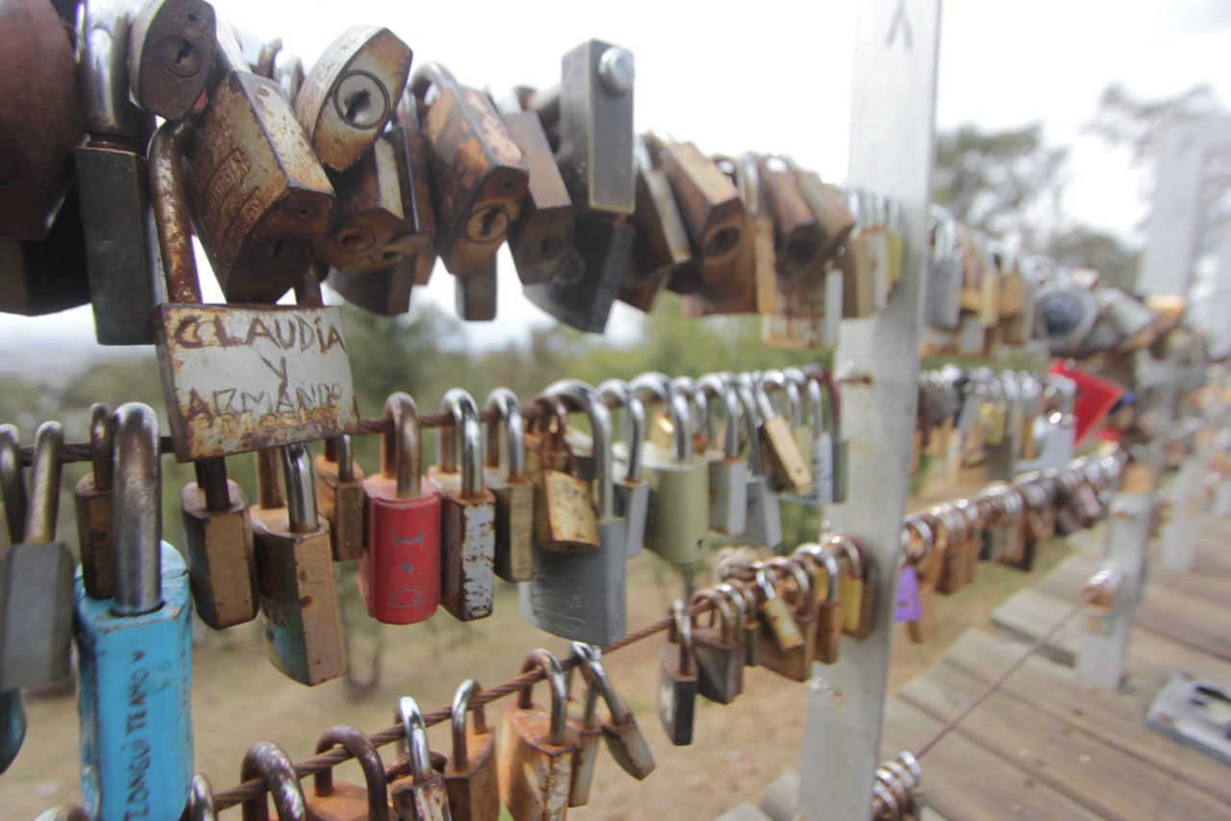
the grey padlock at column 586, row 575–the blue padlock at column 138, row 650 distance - 119mm
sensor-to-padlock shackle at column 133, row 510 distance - 161mm
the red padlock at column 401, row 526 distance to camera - 204mm
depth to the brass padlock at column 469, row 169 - 189mm
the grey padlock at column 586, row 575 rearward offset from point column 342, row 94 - 67mm
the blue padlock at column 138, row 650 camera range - 155mm
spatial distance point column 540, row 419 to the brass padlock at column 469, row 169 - 94mm
